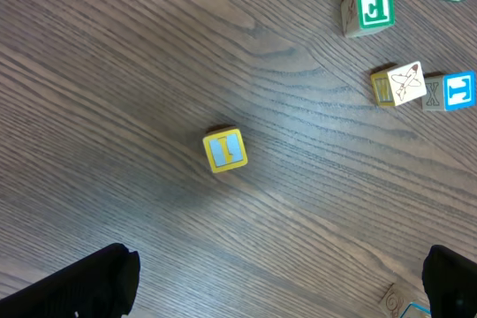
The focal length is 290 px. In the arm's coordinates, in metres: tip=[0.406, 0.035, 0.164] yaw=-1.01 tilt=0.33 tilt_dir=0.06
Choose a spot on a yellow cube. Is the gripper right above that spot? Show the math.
Yellow cube: pixel (225, 151)
Where the gripper would land: (239, 166)
Gap right in the picture ≈ -0.012 m
Gap up in the picture ≈ 0.018 m
Picture right, in the arm's axes = (cos(yaw), sin(yaw)) = (cos(-1.01), sin(-1.01)) = (0.532, -0.847)
Picture up, in the arm's axes = (-sin(yaw), cos(yaw)) = (0.847, 0.532)
Move = gap right · picture right + gap up · picture up = -0.012 · (0.532, -0.847) + 0.018 · (0.847, 0.532) = (0.009, 0.020) m
Target = tip + move = (0.406, 0.035) + (0.009, 0.020) = (0.415, 0.055) m
Length of the move = √(0.009² + 0.020²) = 0.022 m
Lined up (within 0.02 m)? 0.022 ≥ 0.02, so no
